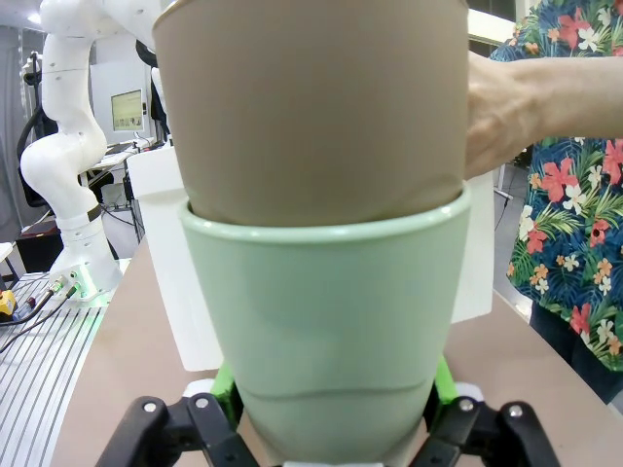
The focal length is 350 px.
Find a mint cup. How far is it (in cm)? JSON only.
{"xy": [332, 315], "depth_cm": 7.2}
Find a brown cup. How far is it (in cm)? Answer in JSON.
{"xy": [318, 111], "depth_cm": 5.8}
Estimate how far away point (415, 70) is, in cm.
5.7
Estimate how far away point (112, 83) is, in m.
4.146
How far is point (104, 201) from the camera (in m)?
2.411
